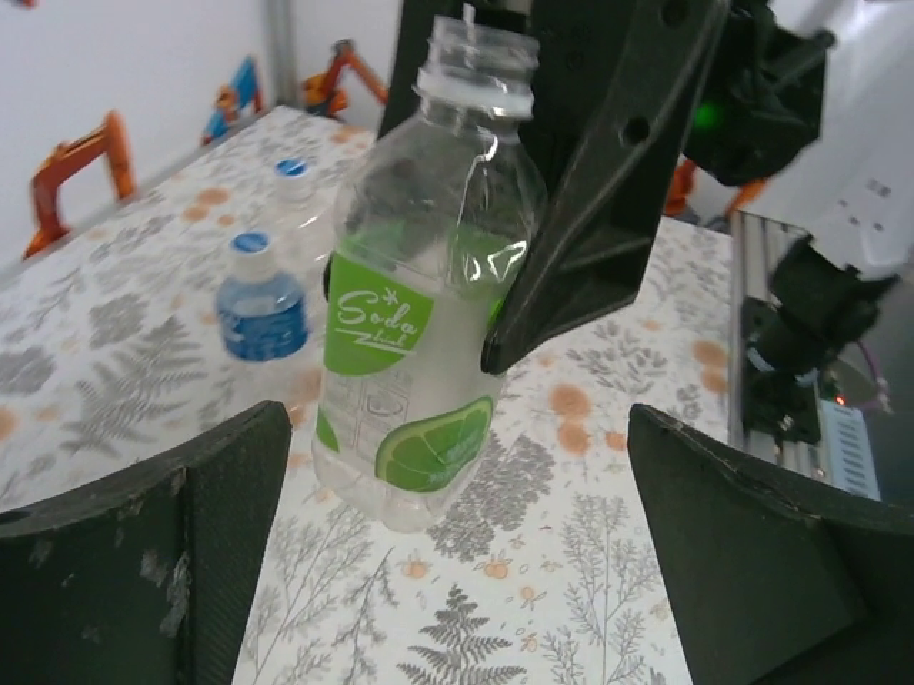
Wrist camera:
**Question:** Is the bottle at (439, 210) positioned less than 3 cm from the arm's fingertips? Format: JSON
**Answer:** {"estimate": false}

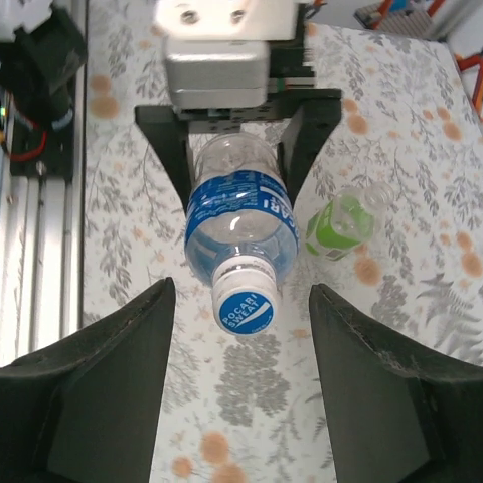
**Question:** Is the green bottle positioned less than 22 cm from the arm's fingertips? Format: JSON
**Answer:** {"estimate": false}

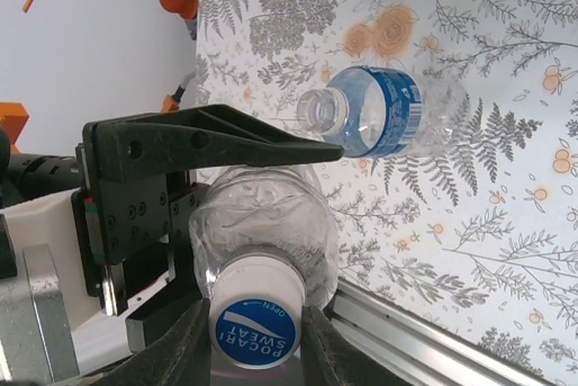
**Question:** Is the bottle cap at (259, 290) positioned less than 1 cm from the arm's fingertips? Format: JSON
**Answer:** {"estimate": false}

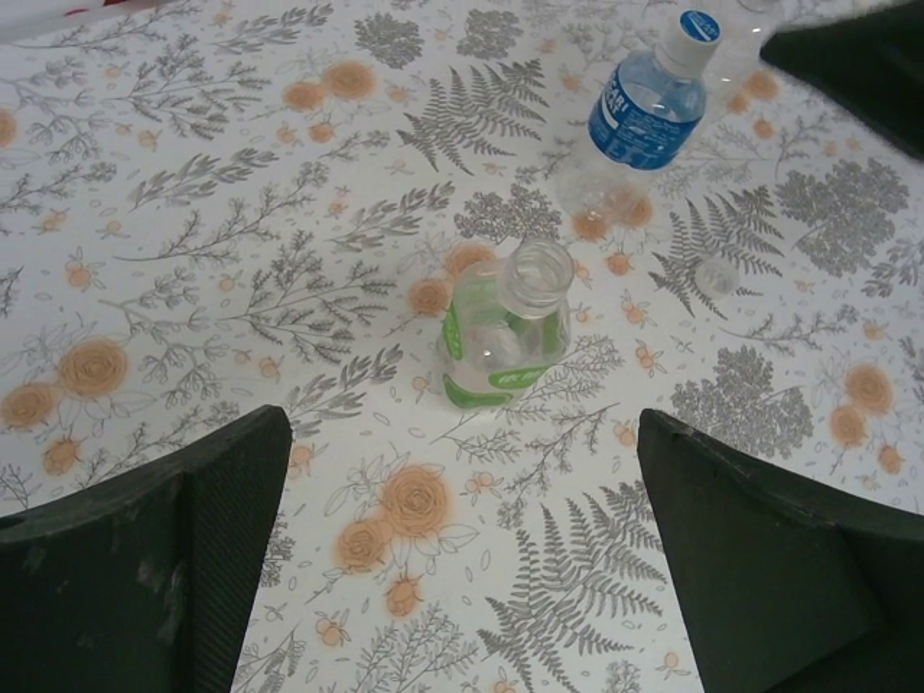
**Question:** Is the bottle at (650, 107) positioned less than 10 cm from the arm's fingertips? Format: JSON
**Answer:** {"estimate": false}

